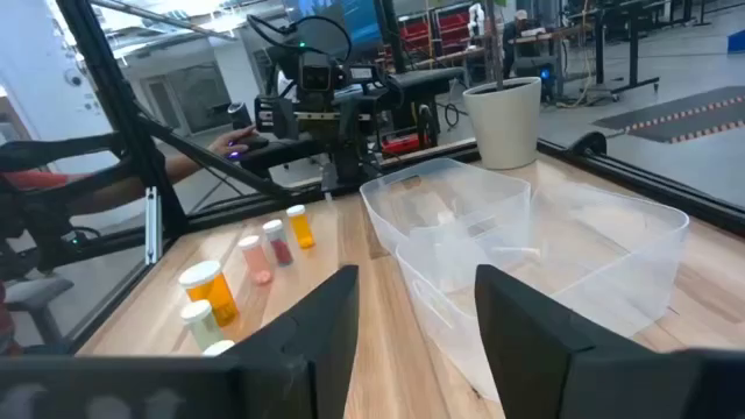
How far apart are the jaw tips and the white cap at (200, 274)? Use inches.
14.3

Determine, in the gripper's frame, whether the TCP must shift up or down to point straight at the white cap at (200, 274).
down

